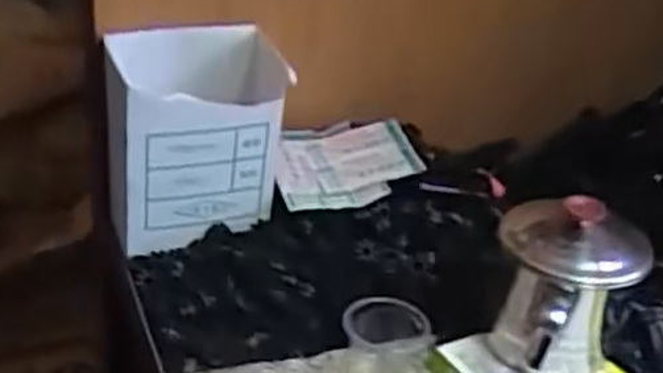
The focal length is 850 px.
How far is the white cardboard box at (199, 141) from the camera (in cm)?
62.6
